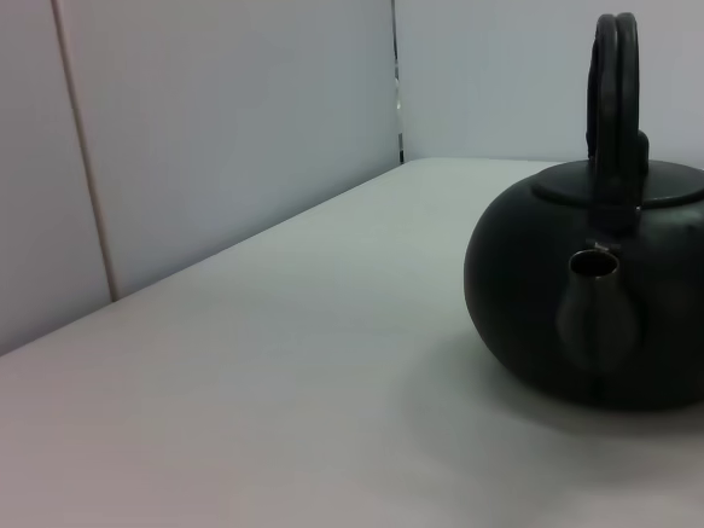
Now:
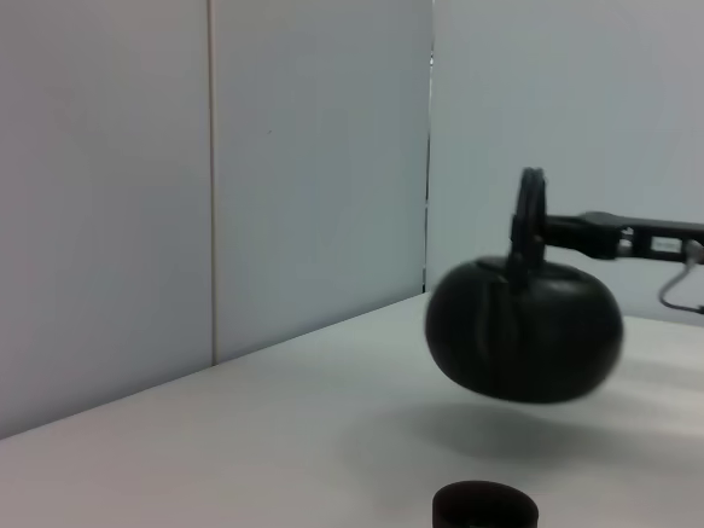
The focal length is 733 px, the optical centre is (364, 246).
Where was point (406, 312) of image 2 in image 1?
[381, 194]
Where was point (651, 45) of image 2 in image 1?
out of view
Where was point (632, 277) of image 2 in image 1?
[670, 116]
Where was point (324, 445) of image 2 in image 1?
[260, 436]
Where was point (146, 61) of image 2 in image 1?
out of view
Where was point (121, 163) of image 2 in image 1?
out of view
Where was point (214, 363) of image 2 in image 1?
[114, 298]
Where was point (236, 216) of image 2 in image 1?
[112, 85]
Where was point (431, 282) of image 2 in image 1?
[411, 150]
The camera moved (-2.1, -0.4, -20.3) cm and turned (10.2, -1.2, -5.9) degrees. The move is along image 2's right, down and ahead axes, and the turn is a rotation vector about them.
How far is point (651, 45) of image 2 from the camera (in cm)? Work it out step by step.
Same point in image 1: out of view, so can't triangulate
Depth ≈ 82.8 cm
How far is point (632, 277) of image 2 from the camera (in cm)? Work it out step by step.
Same point in image 1: (670, 116)
Lens distortion: small
Without the rotation = (670, 116) rotated by (-10.2, 1.2, 5.9) degrees = (690, 280)
Disparity in x = 690 − 632 = 58 px
Pixels from centre = 690 − 364 = 326 px
Depth = (focal length × move right − pixels from centre × move ahead) / disparity = (733 × (-2.1) − 326 × (-20.3)) / 58 = (-1539.3 − (-6617.8)) / 58 = 5078.5 / 58 = 87.6 cm
